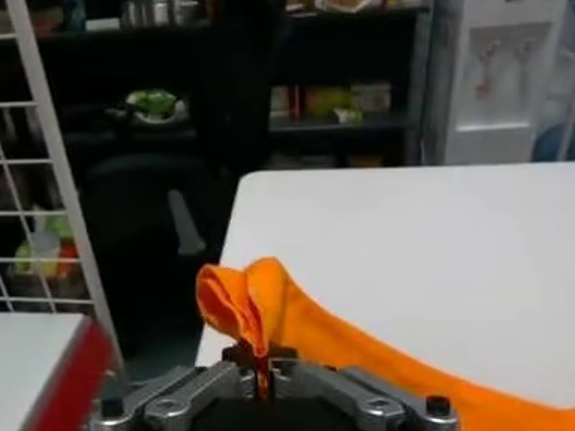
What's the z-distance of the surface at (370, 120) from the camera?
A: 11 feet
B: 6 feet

B

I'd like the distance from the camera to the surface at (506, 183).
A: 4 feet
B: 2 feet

B

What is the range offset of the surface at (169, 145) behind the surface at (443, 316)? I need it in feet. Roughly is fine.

4 feet

